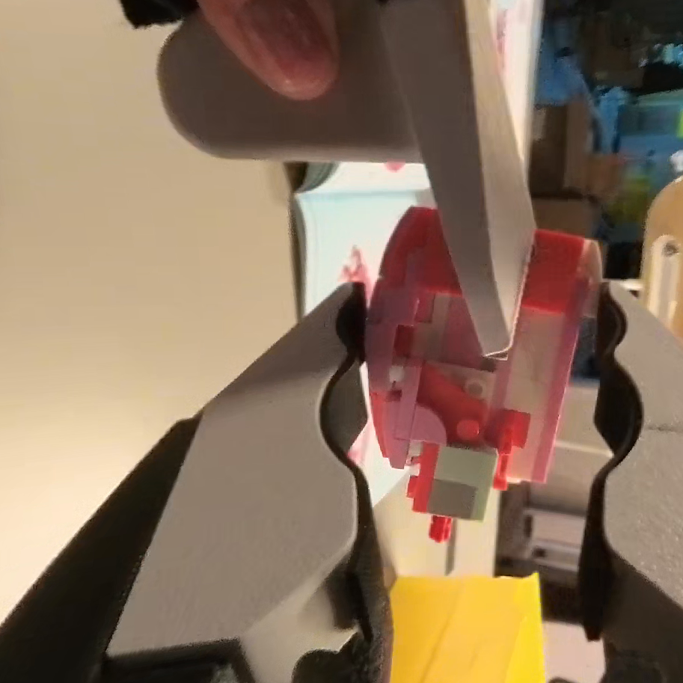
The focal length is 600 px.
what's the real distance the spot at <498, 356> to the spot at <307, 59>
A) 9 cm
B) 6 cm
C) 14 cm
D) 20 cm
B
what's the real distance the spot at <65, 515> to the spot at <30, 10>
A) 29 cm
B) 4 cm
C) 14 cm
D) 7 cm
C
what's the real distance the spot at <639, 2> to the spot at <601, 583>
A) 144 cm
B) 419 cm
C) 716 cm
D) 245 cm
B
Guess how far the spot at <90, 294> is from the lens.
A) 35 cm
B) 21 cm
B
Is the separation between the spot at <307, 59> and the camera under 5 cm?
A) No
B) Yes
A
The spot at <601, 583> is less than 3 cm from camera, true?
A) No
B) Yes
A
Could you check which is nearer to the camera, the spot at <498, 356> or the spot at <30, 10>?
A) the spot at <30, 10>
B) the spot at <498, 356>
B
